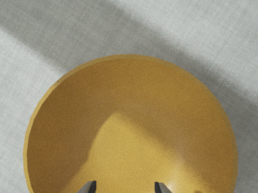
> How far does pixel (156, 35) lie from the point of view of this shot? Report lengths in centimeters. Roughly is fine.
approximately 18 cm
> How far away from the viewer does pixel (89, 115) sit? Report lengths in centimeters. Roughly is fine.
approximately 19 cm
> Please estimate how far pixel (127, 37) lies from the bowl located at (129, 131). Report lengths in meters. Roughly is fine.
approximately 0.08 m
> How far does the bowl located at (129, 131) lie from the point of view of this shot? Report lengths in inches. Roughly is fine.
approximately 7 in
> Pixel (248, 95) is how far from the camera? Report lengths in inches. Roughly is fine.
approximately 7 in
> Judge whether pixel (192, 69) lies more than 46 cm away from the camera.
no
